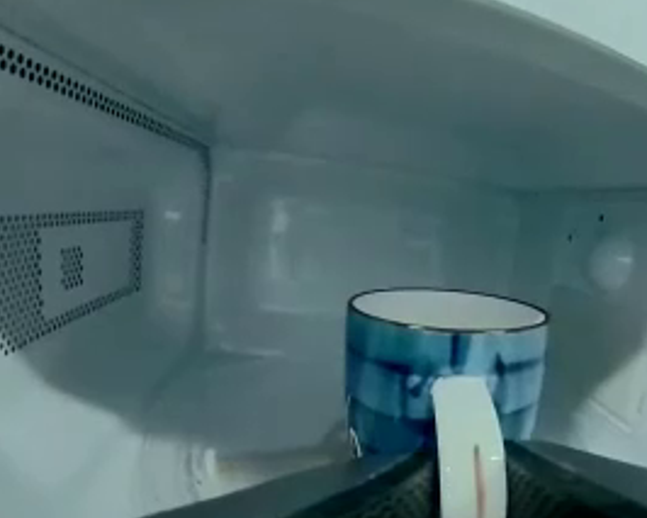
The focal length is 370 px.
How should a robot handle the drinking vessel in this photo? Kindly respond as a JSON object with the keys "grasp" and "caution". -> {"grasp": "Hold it firmly by the handle and keep it upright.", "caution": "It may contain liquid or be hot, so move it slowly and avoid striking the surrounding walls."}
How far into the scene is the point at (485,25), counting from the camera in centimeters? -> 6.2 cm
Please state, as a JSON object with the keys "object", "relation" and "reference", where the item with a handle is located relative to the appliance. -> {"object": "mug", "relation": "in", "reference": "microwave"}
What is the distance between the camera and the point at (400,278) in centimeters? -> 31.9 cm
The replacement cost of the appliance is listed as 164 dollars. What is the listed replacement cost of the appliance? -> 164 dollars
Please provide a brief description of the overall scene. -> The photo shows the interior of a microwave, with perforated vent panels on the left wall. A blue patterned mug with a white interior is positioned towards the right, with its pale handle facing the camera. Dark gripper parts are visible along the bottom edge.
